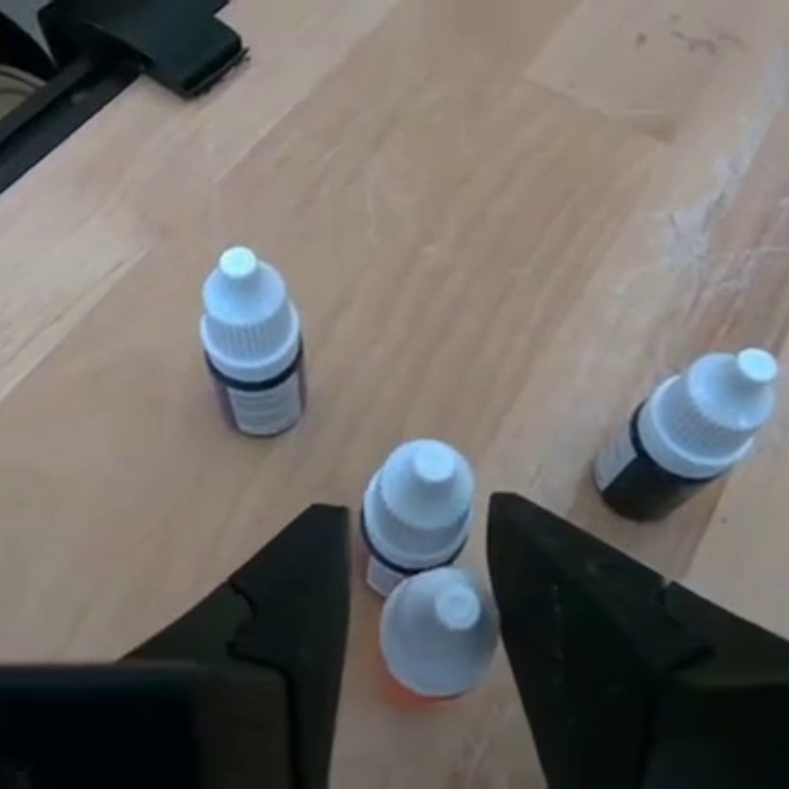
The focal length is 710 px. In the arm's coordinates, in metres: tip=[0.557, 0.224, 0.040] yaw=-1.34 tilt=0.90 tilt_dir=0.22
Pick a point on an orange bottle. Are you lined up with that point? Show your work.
Orange bottle: pixel (430, 632)
Going straight down, the gripper lands at: (421, 518)
Gap right in the picture ≈ 0.000 m
Gap up in the picture ≈ -0.017 m
Picture right, in the arm's axes = (cos(yaw), sin(yaw)) = (cos(-1.34), sin(-1.34)) = (0.229, -0.973)
Picture up, in the arm's axes = (-sin(yaw), cos(yaw)) = (0.973, 0.229)
Move = gap right * picture right + gap up * picture up = 0.000 * (0.229, -0.973) + (-0.017) * (0.973, 0.229) = (-0.017, -0.004) m
Goal = tip + move = (0.557, 0.224) + (-0.017, -0.004) = (0.540, 0.220) m
Length of the move = sqrt((-0.017)^2 + (-0.004)^2) = 0.017 m
Lined up (within 0.02 m)? 0.017 < 0.02, so yes
